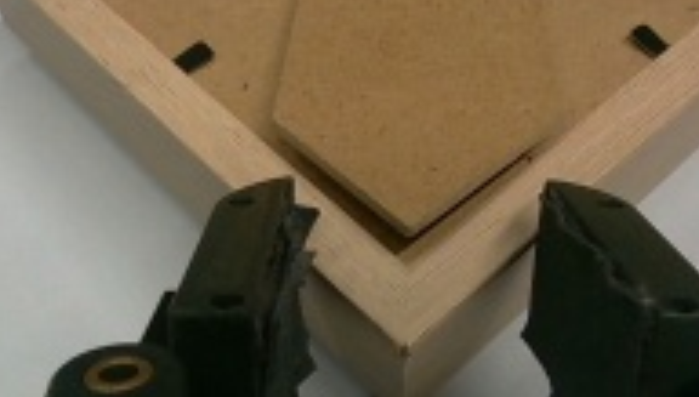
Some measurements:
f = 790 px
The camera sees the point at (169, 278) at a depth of 14.0 cm.
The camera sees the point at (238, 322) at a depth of 6.7 cm.
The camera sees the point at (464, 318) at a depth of 9.7 cm.
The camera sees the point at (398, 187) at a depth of 9.8 cm.
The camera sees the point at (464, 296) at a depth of 9.2 cm.
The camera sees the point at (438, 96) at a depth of 10.8 cm.
